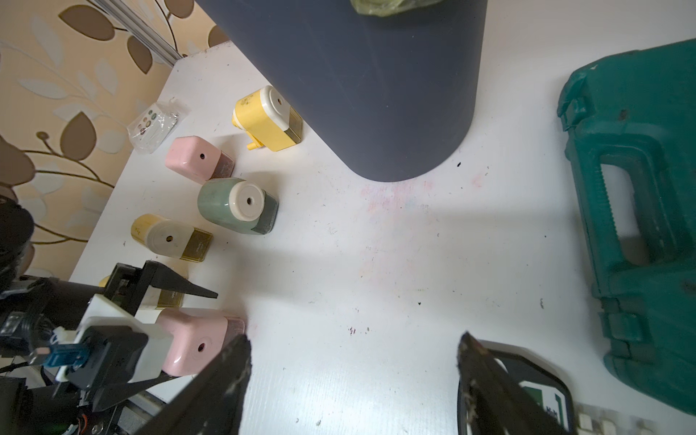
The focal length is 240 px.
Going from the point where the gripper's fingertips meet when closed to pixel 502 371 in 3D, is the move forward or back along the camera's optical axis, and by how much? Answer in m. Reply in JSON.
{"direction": "back", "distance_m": 0.024}

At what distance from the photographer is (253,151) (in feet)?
1.441

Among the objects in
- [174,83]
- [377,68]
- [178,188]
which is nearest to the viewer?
[377,68]

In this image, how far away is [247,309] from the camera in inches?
13.12

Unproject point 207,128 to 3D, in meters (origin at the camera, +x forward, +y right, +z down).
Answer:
(0.534, -0.323, -0.175)

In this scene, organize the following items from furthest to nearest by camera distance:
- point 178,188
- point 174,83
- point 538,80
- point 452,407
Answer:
1. point 174,83
2. point 178,188
3. point 538,80
4. point 452,407

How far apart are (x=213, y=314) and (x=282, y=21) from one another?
312 millimetres

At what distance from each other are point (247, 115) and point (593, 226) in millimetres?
396

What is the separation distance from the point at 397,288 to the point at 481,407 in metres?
0.194

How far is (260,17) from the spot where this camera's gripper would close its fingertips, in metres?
0.163

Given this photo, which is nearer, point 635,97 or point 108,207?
point 635,97

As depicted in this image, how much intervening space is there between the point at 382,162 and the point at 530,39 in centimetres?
23.7

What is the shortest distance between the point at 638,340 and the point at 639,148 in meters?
0.135

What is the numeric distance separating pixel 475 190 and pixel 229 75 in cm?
59.7

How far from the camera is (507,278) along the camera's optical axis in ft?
0.747

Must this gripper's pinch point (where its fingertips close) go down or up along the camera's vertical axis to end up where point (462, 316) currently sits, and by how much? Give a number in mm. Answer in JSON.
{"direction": "down", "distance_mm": 40}

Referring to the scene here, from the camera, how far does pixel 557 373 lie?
19.2 centimetres

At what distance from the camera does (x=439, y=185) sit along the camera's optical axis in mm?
284

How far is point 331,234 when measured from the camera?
0.319 m

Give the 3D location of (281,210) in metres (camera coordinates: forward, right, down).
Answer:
(0.369, -0.110, -0.005)

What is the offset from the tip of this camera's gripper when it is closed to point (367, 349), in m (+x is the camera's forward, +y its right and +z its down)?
(0.161, 0.013, 0.083)

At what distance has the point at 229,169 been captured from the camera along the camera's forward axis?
44.1 centimetres

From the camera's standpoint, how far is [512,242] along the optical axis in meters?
0.236

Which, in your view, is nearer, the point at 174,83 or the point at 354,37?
the point at 354,37

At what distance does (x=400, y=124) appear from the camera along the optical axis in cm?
22.0

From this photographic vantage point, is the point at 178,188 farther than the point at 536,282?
Yes

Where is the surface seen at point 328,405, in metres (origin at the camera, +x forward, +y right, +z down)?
(0.253, -0.026, 0.186)
